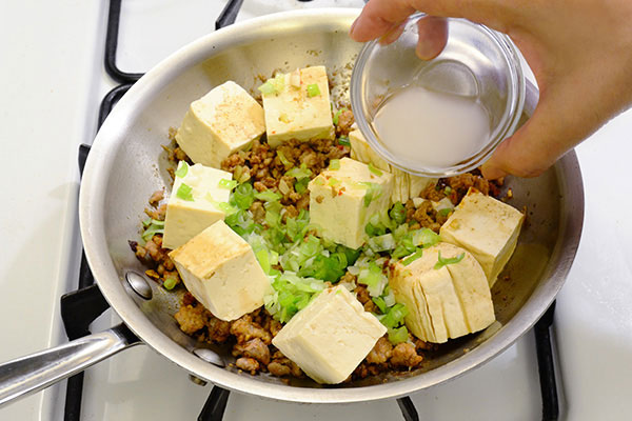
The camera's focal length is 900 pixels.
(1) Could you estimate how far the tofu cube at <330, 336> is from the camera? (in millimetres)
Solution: I'd say 427 millimetres.
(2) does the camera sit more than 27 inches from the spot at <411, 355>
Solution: No
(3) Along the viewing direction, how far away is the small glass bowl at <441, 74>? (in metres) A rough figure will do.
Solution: Its depth is about 0.48 metres.
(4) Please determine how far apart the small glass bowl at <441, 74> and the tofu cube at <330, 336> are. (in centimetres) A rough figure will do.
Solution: Close to 16 centimetres.
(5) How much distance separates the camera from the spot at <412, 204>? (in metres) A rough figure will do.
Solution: Maybe 0.50 metres.
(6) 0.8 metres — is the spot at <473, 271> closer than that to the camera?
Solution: Yes
